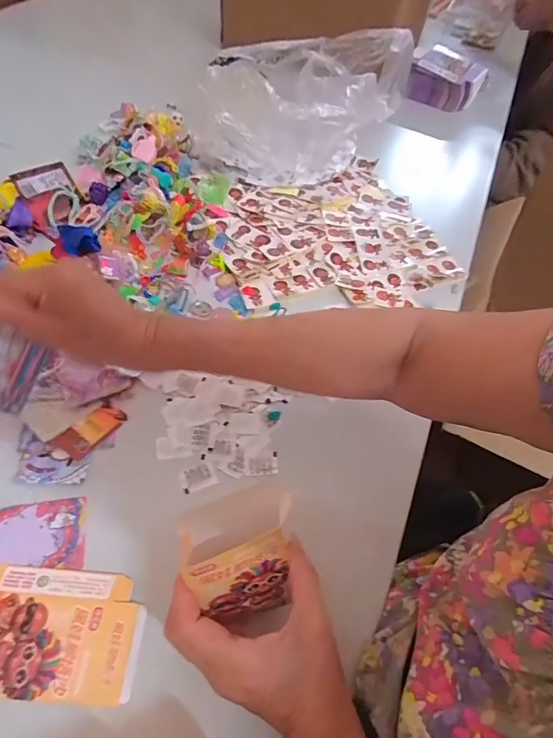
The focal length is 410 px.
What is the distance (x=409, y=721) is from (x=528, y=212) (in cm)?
76.1

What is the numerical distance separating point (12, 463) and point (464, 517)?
0.41 meters

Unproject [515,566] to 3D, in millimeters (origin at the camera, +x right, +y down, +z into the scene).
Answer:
(135, 112, 222)

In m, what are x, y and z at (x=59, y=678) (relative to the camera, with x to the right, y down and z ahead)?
(-0.151, 0.216, 0.270)

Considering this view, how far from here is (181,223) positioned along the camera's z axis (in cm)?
56.6

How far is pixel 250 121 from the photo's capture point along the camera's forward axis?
0.59 metres

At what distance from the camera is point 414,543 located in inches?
14.29

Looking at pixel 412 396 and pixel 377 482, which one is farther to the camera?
pixel 377 482

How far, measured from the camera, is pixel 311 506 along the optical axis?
37.7 centimetres

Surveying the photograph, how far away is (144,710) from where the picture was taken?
26.5 centimetres

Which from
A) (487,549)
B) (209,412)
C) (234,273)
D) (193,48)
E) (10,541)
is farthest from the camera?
(193,48)

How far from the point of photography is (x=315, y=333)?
0.31 metres

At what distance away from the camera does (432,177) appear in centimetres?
96.4

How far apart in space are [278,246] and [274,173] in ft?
0.48

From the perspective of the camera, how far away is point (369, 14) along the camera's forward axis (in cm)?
86.2

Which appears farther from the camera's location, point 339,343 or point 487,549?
point 339,343

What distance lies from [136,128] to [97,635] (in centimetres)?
66.7

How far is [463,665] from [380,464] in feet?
0.59

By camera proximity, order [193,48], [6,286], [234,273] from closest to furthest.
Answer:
[6,286]
[234,273]
[193,48]

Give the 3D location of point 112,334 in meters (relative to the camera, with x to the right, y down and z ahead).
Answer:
(-0.114, -0.023, 0.292)

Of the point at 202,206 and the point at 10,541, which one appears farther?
the point at 202,206

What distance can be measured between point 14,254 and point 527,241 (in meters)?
0.80

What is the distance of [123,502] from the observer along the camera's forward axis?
353mm
